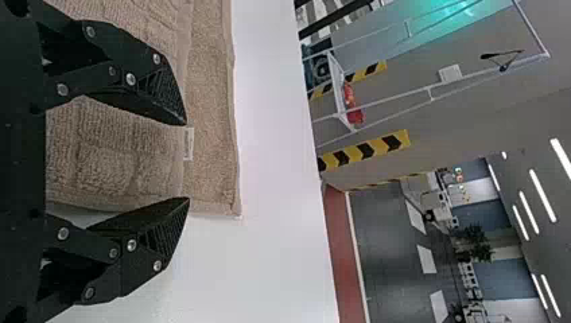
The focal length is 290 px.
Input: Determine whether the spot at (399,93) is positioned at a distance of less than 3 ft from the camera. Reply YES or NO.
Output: NO.
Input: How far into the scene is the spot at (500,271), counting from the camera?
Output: About 36.1 ft.
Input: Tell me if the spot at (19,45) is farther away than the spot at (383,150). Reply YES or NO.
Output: NO.
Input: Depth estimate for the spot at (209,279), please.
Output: About 0.7 ft.
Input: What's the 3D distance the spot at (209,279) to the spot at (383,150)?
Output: About 6.6 ft.
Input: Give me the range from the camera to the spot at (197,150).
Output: About 0.8 ft.
